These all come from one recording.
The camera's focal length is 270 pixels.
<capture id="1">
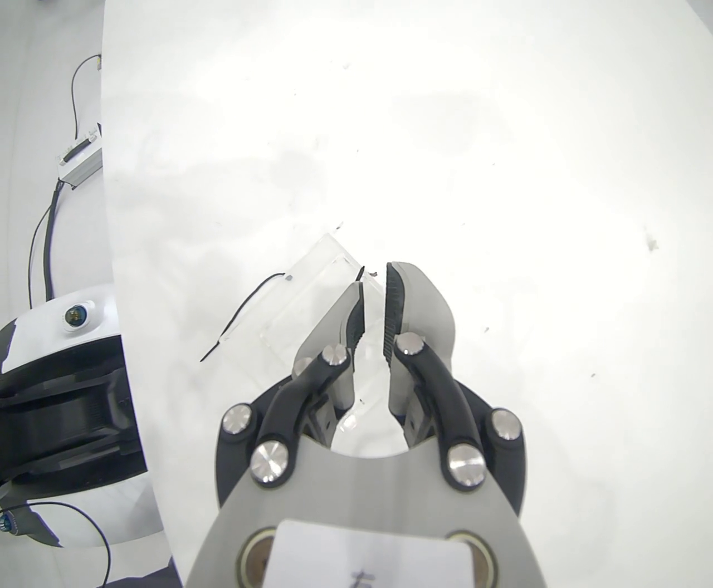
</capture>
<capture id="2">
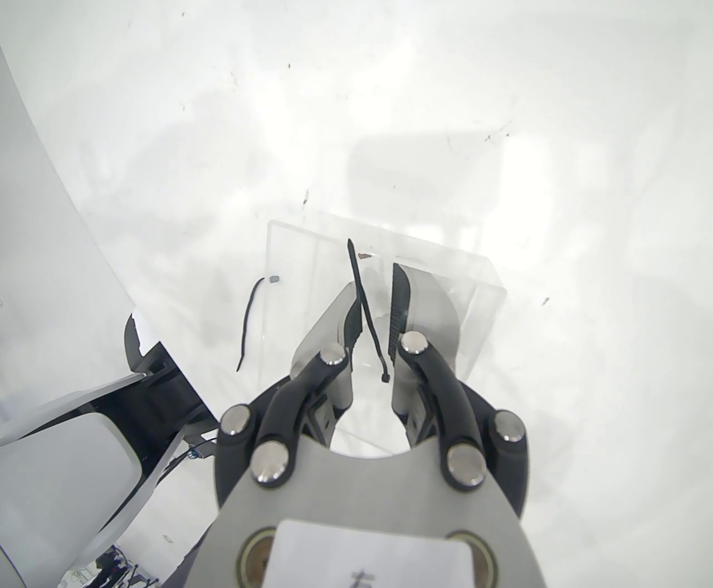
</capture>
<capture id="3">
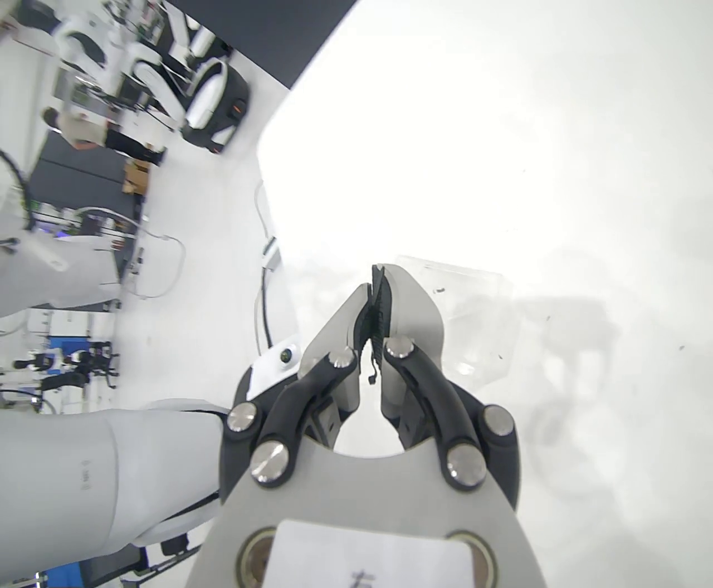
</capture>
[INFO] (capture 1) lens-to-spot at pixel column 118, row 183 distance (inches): 8.7
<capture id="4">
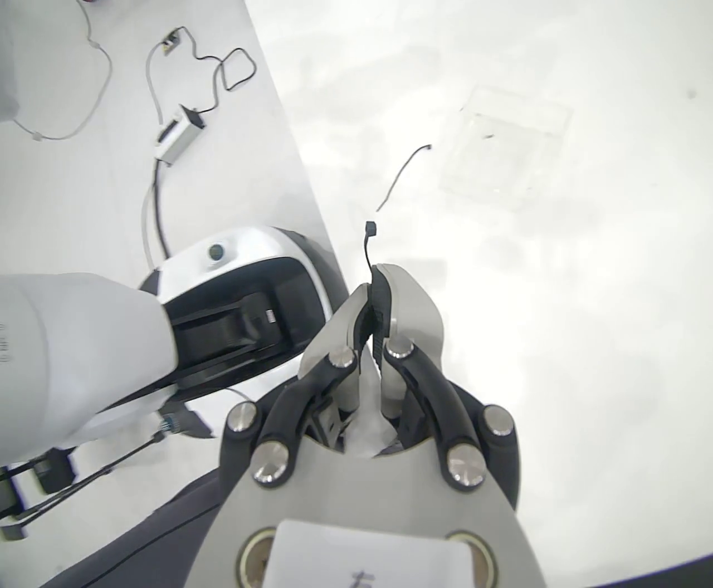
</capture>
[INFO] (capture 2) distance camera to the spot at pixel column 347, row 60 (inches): 4.7
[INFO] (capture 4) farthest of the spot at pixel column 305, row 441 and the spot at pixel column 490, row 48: spot at pixel column 490, row 48
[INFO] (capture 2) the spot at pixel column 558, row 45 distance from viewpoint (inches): 3.8
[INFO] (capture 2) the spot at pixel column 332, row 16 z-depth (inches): 4.5
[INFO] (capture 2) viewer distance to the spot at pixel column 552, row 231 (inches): 4.5
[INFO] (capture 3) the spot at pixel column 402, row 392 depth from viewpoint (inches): 3.3
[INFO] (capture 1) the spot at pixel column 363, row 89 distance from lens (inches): 8.6
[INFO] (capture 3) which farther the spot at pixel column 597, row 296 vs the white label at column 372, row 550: spot at pixel column 597, row 296
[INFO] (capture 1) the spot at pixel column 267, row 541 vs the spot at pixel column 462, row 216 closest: spot at pixel column 267, row 541
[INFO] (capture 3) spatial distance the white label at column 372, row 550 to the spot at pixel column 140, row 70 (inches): 122.0
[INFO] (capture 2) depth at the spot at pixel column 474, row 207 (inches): 4.8
